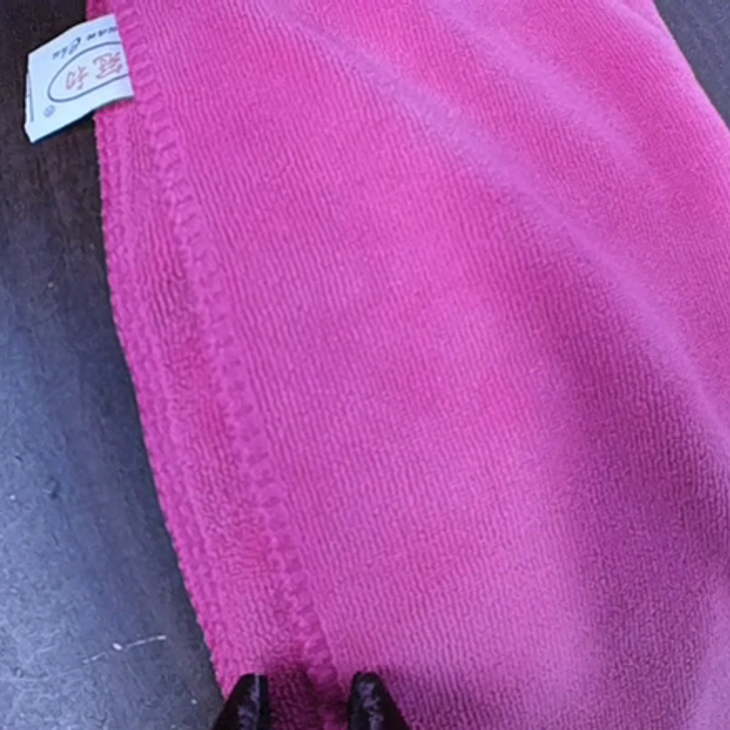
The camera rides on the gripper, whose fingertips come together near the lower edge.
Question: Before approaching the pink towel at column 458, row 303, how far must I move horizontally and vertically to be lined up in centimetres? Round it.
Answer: 3 centimeters to the right; 6 centimeters up

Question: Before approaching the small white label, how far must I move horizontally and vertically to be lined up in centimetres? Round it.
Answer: 5 centimeters to the left; 11 centimeters up

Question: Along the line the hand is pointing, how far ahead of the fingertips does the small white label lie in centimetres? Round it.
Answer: 6 centimeters

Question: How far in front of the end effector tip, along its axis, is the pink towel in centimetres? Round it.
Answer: 3 centimeters

